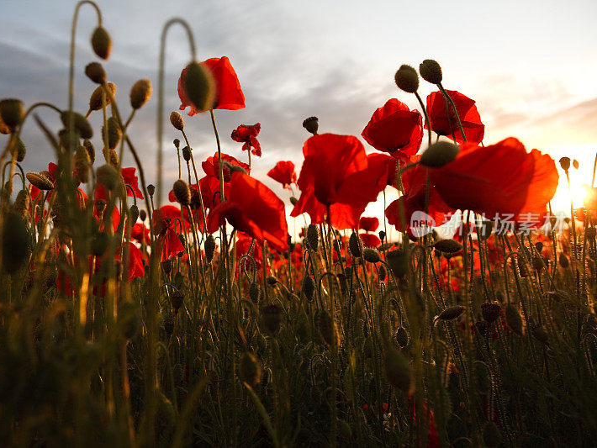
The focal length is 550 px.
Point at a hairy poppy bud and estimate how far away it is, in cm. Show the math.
Location: (14, 242)
Endpoints: (12, 273), (15, 213)
Span in the image = sqrt((15 - 12)^2 + (273 - 213)^2) = 60 px
Real span ≈ 2.2 cm
Depth = focal length * real span / span in the image = 550 * 2.2 / 60 = 20.2 cm
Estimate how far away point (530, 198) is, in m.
0.294
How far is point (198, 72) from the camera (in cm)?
25.3
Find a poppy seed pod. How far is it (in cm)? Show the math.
Location: (199, 86)
Endpoints: (192, 62), (205, 109)
Span in the image = sqrt((205 - 192)^2 + (109 - 62)^2) = 49 px
Real span ≈ 2.2 cm
Depth = focal length * real span / span in the image = 550 * 2.2 / 49 = 24.7 cm
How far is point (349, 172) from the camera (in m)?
0.315
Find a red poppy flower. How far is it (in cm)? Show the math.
Location: (499, 181)
Endpoints: (431, 177), (557, 181)
Span in the image = sqrt((557 - 431)^2 + (181 - 177)^2) = 126 px
Real span ≈ 6.3 cm
Depth = focal length * real span / span in the image = 550 * 6.3 / 126 = 27.5 cm
